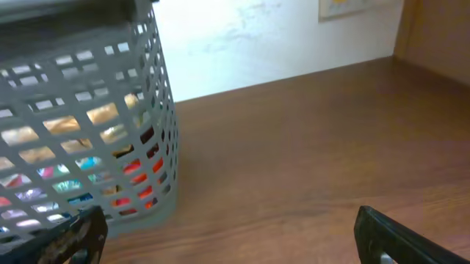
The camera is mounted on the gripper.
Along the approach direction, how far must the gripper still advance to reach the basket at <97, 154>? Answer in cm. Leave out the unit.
12.7

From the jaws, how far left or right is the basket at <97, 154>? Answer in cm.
13.2 left

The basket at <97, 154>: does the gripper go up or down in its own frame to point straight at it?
down

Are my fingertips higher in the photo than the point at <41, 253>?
yes

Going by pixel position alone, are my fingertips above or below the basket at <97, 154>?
below

